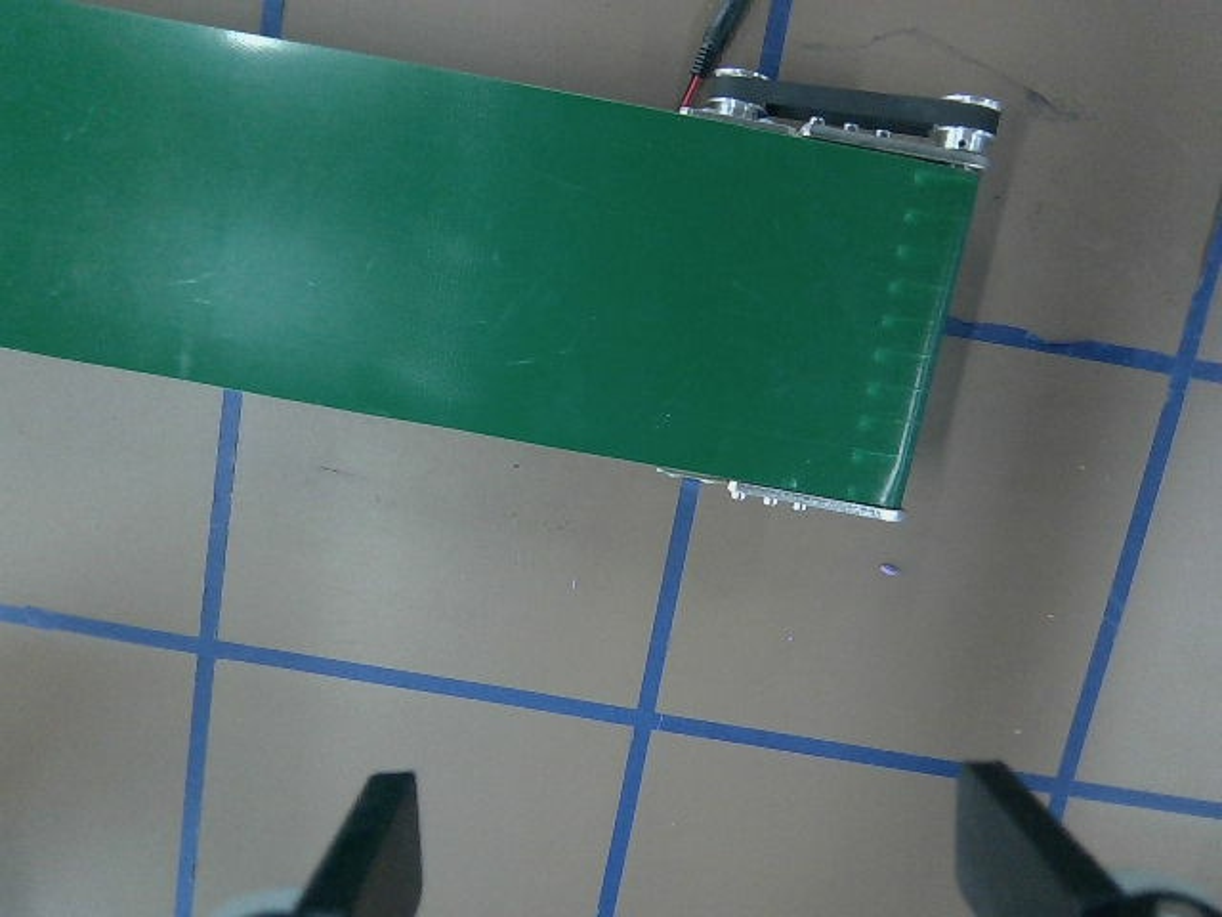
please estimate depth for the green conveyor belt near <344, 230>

around 376 millimetres

